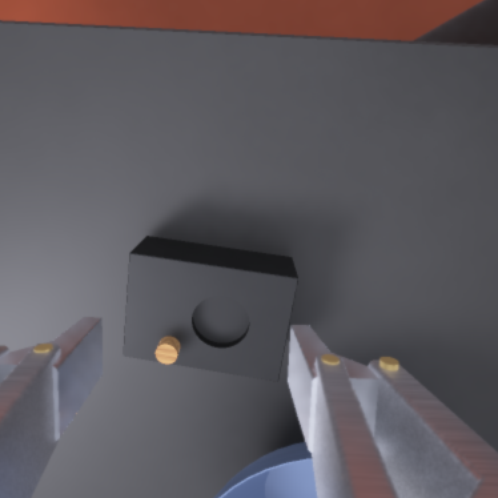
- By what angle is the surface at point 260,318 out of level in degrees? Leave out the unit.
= 0
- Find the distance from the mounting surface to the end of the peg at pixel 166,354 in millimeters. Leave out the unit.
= 9
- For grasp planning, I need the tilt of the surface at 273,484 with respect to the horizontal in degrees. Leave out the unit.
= 1
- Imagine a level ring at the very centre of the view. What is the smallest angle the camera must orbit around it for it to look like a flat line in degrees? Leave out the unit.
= 72
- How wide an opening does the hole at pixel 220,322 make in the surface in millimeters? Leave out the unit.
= 35
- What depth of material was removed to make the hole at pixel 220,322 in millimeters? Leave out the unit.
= 6
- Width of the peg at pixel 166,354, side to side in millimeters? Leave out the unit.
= 14
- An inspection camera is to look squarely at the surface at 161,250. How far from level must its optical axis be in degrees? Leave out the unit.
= 1
